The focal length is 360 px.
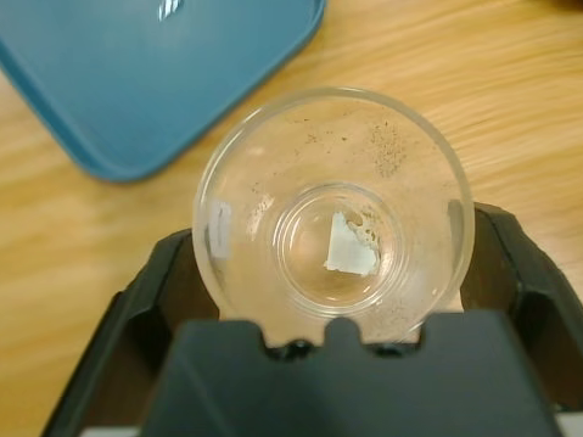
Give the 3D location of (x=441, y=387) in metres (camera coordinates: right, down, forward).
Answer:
(0.020, 0.022, 0.045)

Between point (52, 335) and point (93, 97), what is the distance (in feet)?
0.441

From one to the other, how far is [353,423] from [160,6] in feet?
0.829

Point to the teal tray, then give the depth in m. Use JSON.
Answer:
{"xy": [118, 28], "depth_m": 0.230}

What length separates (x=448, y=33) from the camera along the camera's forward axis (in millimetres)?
205

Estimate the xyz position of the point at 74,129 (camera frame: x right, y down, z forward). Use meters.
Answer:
(-0.122, -0.050, 0.223)

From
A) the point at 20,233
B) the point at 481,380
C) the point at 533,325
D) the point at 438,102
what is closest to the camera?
the point at 481,380

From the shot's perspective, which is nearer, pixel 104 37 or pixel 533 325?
pixel 533 325

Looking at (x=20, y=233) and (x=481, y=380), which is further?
(x=20, y=233)

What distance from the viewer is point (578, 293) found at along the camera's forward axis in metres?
0.171

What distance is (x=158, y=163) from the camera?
208 millimetres

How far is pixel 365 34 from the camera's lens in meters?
0.211

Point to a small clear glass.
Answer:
(336, 216)

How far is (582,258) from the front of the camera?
173 mm

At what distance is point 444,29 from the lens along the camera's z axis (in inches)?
8.08

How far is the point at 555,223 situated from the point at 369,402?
188 mm

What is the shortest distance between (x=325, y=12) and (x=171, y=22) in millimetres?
90

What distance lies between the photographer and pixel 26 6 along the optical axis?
242mm

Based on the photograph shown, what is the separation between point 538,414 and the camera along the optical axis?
0.040 meters
